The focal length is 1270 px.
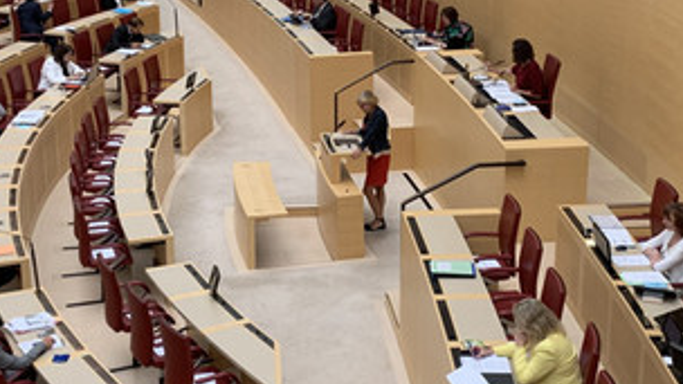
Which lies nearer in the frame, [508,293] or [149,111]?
[508,293]

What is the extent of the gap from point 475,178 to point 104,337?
3.80 m

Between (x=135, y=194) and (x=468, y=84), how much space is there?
360 centimetres

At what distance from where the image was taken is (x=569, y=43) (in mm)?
13709

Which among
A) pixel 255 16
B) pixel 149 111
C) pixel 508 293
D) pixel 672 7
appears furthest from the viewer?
pixel 255 16

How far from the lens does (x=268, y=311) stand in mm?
10458

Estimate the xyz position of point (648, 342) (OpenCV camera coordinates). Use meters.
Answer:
(1.84, 0.90, 7.59)

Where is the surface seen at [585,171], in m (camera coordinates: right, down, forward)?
(2.11, -0.17, 10.97)

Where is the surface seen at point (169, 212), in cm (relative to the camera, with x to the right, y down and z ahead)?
(-174, 21, 1283)

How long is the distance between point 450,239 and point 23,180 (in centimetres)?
447

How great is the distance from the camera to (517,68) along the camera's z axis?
13.1m

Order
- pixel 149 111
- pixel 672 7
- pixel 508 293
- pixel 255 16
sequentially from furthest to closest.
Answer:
1. pixel 255 16
2. pixel 149 111
3. pixel 672 7
4. pixel 508 293

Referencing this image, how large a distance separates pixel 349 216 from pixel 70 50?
5574mm

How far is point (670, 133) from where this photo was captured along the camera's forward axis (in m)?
11.2

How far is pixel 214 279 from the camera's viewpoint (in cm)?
879

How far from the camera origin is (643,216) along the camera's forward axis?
1052 cm

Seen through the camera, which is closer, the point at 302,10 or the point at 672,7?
the point at 672,7

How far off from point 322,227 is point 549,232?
7.38 feet

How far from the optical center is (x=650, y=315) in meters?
7.97

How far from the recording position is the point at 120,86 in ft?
51.1

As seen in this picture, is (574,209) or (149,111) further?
(149,111)

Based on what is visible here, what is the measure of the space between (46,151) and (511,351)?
698 centimetres

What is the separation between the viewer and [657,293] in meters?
8.27
